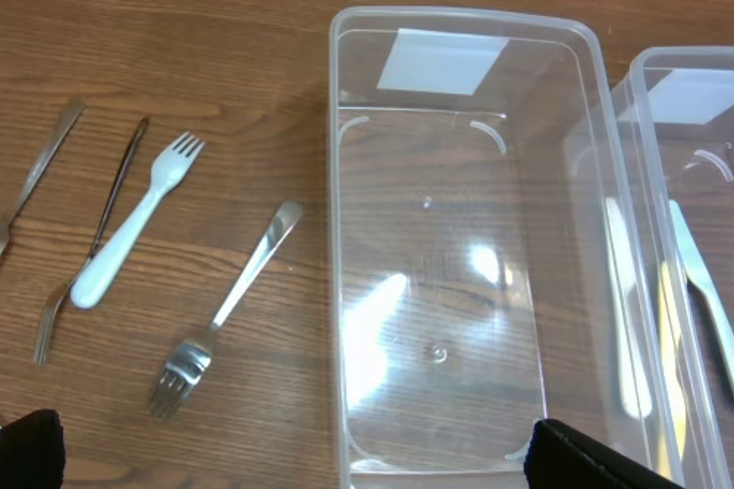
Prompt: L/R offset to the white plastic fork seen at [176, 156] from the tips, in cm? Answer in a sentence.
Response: Measured sideways from the fingers, the position of the white plastic fork seen at [176, 156] is 9.5 cm to the left.

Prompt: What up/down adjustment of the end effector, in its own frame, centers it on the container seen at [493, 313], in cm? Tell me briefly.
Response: Shift 12.4 cm down.

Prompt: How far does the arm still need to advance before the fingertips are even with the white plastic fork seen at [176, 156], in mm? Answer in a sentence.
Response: Depth-wise, along the approach, the white plastic fork seen at [176, 156] lies in front of the fingers by 303 mm.

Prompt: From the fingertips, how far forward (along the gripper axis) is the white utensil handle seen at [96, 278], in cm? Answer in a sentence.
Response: Along the gripper's pointing direction, the white utensil handle seen at [96, 278] lies ahead of the fingertips by 23.4 cm.

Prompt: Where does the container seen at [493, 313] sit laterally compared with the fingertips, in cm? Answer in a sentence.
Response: The off-center distance of the container seen at [493, 313] from the gripper centerline is 15.2 cm to the right.

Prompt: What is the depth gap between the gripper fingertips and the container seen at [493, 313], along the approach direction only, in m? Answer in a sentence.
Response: The forward distance from the fingertips along the approach axis to the container seen at [493, 313] is 0.245 m.

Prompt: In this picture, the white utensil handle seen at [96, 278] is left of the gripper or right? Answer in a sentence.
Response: To grasp the white utensil handle seen at [96, 278], the jaws have to slide left.

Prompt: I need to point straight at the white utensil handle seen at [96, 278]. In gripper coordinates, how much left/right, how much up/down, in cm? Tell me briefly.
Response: Move 14.6 cm to the left and 8.8 cm down.

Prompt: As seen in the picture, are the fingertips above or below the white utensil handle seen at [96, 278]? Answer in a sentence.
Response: In the picture, the fingertips are below the white utensil handle seen at [96, 278].

